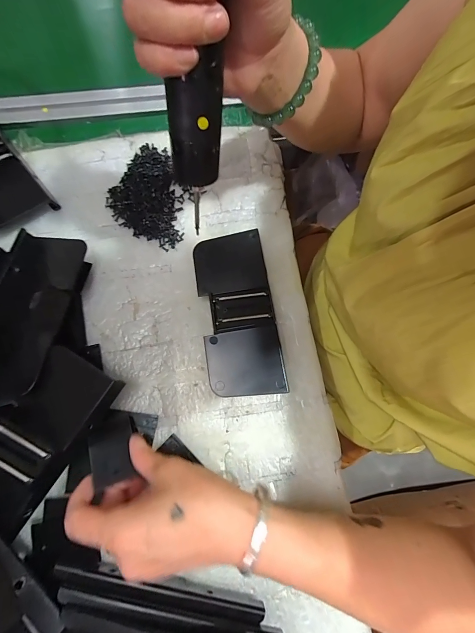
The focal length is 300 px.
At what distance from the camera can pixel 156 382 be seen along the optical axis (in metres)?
0.297

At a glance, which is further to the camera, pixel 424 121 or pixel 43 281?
pixel 43 281

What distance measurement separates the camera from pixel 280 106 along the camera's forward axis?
23.5 centimetres

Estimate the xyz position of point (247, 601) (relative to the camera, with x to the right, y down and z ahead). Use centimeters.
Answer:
(0.8, 22.7, 24.1)

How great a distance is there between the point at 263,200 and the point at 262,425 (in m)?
0.243

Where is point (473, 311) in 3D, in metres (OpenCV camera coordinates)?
(0.126, -0.003, 0.162)

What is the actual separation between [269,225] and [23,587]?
1.218 ft

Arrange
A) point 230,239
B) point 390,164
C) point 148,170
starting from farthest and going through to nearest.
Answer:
point 148,170
point 230,239
point 390,164

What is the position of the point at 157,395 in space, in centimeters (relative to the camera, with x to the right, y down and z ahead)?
(-7.8, 7.7, 29.5)

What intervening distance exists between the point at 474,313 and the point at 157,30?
21.4cm

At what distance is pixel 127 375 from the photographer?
0.298m

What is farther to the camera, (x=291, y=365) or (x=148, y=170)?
(x=148, y=170)

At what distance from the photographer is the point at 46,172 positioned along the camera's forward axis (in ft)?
1.156

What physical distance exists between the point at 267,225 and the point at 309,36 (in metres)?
0.158

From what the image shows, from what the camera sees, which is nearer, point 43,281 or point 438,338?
point 438,338

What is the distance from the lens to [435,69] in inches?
7.62

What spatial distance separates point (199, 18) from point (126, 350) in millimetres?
256

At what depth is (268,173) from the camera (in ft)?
1.169

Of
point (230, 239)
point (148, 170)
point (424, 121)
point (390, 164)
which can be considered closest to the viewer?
point (424, 121)

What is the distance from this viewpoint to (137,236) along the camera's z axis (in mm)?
334

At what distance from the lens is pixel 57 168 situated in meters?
0.354

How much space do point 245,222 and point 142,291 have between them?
0.446 feet

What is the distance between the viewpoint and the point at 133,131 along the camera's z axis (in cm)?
37.3
